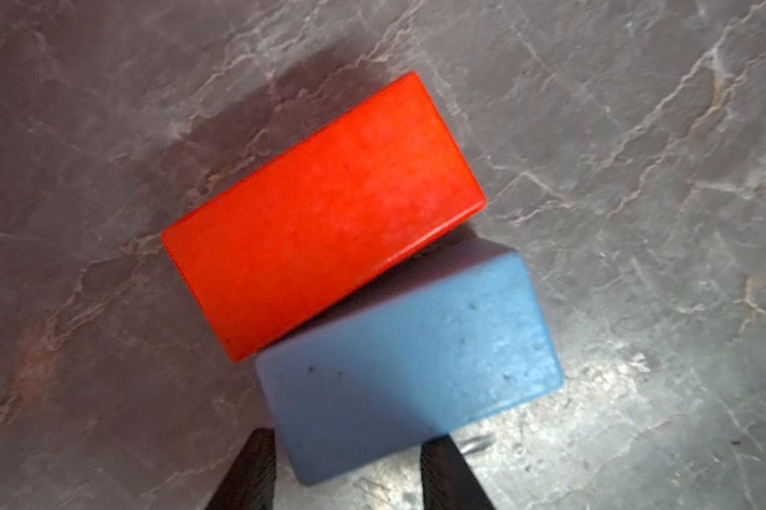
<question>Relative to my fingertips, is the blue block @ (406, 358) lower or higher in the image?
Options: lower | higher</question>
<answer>higher</answer>
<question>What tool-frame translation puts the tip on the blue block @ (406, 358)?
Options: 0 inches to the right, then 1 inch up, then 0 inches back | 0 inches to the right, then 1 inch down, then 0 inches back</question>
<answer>0 inches to the right, then 1 inch up, then 0 inches back</answer>
